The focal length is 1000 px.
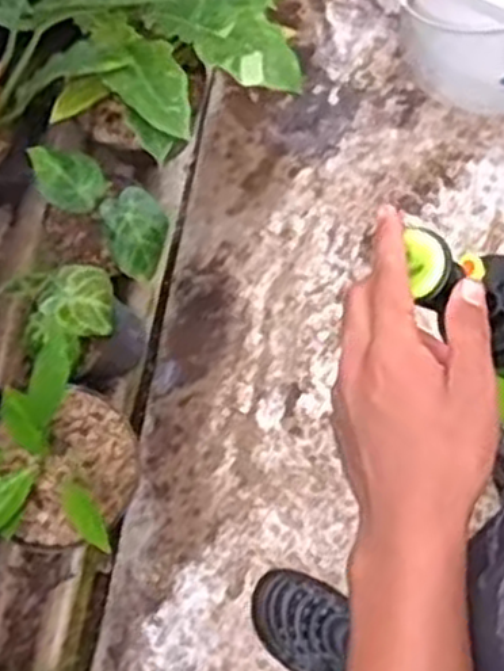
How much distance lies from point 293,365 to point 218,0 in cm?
59.8

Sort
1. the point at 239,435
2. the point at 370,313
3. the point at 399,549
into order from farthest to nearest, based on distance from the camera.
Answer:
the point at 239,435
the point at 370,313
the point at 399,549

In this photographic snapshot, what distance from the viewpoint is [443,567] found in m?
0.454

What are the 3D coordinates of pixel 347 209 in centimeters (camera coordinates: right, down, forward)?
(14.8, -19.5, 153.4)

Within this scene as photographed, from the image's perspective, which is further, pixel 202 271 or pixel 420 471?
pixel 202 271

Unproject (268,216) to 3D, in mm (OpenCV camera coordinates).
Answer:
(26, -183, 1525)

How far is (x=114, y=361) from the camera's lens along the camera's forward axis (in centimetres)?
123.4

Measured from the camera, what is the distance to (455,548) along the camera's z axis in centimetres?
45.8

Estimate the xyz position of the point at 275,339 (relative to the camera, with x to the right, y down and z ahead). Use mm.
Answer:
(36, 5, 1480)

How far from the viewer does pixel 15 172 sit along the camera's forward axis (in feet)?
4.148

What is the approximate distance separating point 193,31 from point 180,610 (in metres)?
0.792

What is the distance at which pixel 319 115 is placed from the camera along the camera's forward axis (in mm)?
1576

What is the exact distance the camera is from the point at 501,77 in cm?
140.9

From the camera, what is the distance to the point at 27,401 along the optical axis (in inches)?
42.78

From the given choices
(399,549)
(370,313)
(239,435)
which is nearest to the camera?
(399,549)

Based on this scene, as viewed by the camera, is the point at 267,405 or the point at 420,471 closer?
the point at 420,471

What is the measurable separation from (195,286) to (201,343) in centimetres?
8.9

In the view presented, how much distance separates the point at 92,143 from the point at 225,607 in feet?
2.142

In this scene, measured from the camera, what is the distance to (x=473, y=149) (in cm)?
156.1

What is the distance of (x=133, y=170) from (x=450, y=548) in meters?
0.902

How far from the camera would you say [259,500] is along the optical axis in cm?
144.5

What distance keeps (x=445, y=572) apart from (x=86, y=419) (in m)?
0.742
